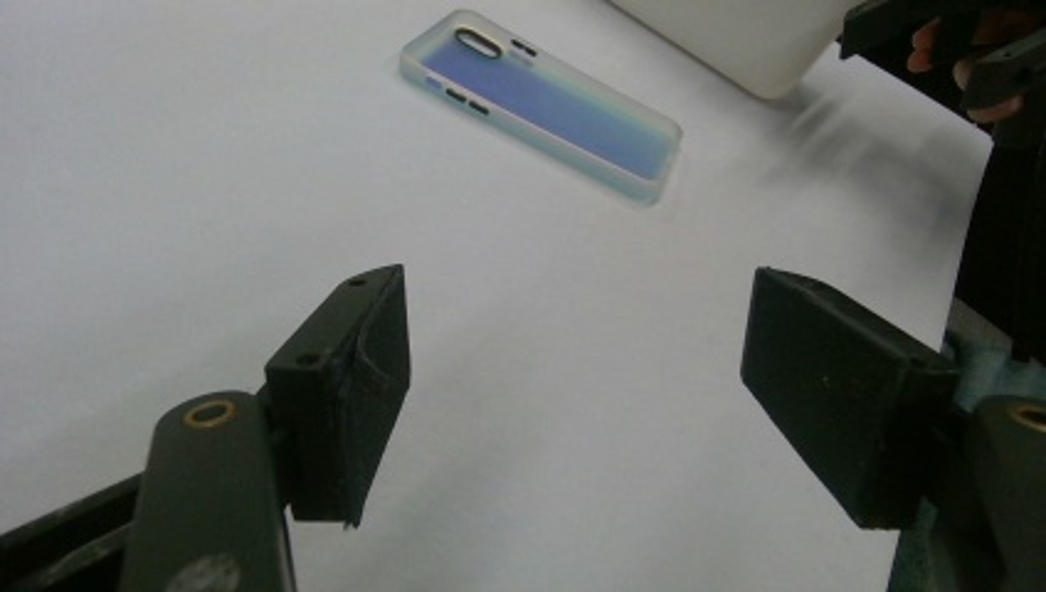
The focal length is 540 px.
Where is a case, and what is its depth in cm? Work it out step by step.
Location: (543, 104)
Edge pixels: (421, 35), (667, 171)
Size in the image = sqrt((667 - 421)^2 + (171 - 35)^2) = 281 px
Actual size: about 15.5 cm
Distance from the camera = focal length * actual size / size in the image = 540 * 15.5 / 281 = 29.8 cm
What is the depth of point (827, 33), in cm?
33.2
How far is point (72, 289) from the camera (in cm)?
15.6
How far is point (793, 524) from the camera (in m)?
0.183
